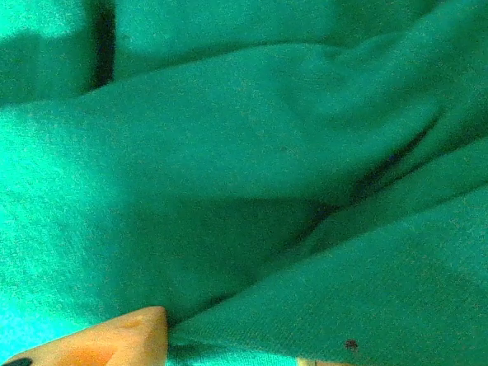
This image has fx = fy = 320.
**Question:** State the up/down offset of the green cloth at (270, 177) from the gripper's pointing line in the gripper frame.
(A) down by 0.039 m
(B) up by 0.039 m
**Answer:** (B) up by 0.039 m

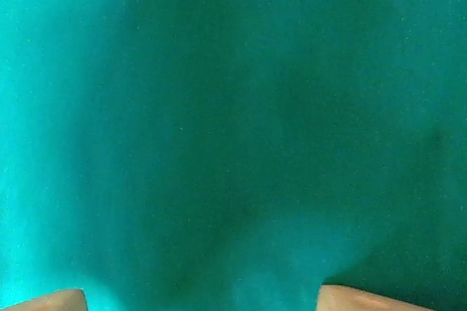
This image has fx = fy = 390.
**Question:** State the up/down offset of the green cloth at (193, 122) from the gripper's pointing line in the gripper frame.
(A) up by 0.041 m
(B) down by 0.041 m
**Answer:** (A) up by 0.041 m

